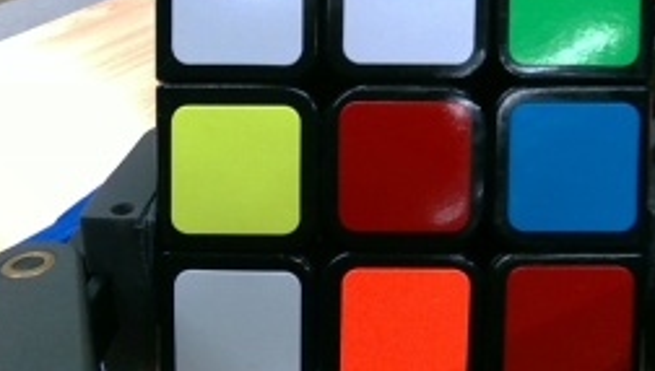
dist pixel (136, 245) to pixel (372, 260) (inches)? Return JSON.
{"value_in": 1.2}
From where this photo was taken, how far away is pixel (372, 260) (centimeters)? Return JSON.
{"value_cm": 7.1}
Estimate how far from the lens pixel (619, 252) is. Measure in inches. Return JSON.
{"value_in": 2.8}
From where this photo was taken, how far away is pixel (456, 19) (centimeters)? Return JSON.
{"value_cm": 6.7}
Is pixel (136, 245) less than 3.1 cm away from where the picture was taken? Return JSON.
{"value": false}
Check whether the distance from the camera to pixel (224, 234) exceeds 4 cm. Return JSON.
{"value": true}
